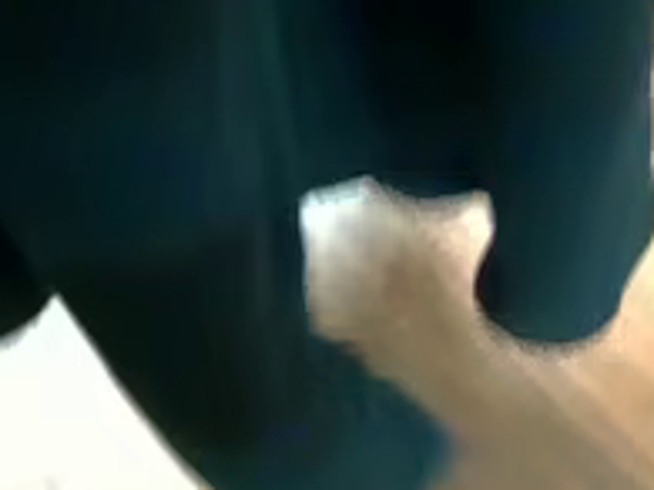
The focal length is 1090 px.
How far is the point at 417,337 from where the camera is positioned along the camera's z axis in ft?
1.474

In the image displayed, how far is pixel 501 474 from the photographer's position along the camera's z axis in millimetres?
431

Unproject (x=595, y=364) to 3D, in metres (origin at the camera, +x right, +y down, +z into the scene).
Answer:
(0.110, 0.048, 0.439)

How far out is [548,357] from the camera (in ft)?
1.449

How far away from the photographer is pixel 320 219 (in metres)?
0.467

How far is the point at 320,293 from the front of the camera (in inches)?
18.07

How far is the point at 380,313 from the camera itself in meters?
0.454

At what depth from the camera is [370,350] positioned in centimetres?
45.0

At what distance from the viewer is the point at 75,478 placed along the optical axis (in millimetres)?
447

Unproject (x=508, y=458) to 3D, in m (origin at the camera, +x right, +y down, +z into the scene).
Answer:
(0.072, 0.083, 0.432)

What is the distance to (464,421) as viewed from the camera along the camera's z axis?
1.438ft
